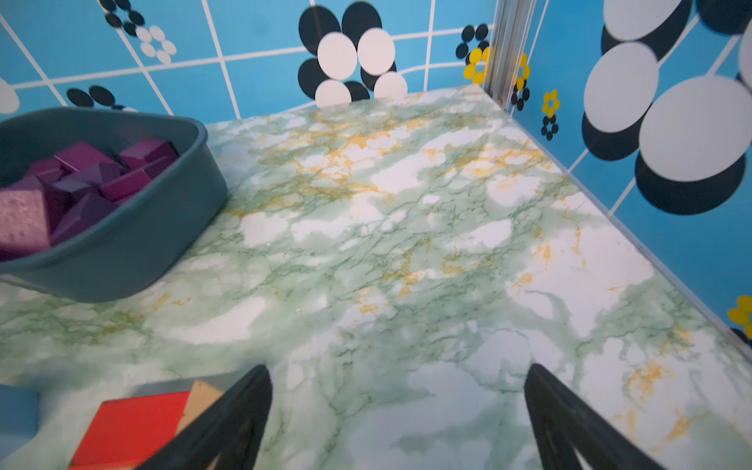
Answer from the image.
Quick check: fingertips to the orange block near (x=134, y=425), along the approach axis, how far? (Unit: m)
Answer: About 0.018m along the axis.
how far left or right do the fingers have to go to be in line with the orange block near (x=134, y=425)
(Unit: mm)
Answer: 138mm to the left, more or less.
